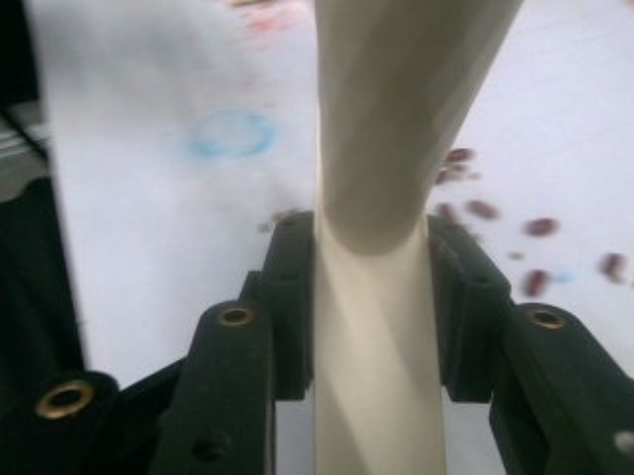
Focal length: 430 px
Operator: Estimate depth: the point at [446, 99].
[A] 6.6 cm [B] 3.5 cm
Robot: [A] 6.6 cm
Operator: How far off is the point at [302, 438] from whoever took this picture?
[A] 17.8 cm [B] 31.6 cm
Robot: [A] 17.8 cm
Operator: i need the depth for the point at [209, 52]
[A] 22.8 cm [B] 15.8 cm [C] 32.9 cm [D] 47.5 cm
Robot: [C] 32.9 cm
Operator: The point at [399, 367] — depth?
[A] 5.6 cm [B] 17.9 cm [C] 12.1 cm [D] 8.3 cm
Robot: [D] 8.3 cm
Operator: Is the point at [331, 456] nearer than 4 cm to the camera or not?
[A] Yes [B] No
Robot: [B] No
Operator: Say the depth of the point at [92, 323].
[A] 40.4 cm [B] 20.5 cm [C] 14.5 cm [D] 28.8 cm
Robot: [B] 20.5 cm
